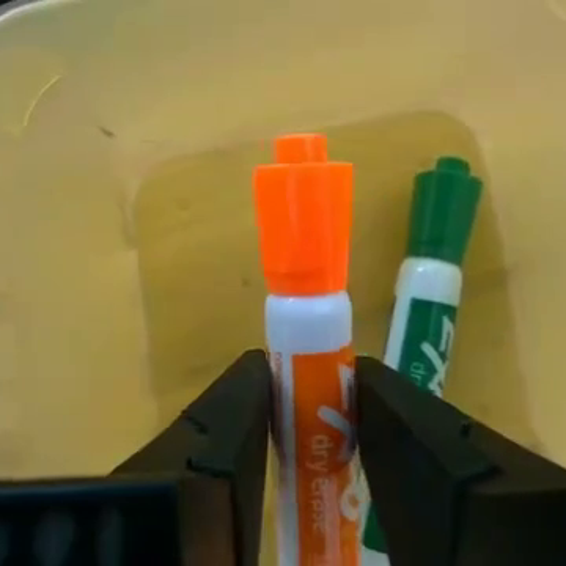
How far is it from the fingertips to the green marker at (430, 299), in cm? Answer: 3.9 centimetres
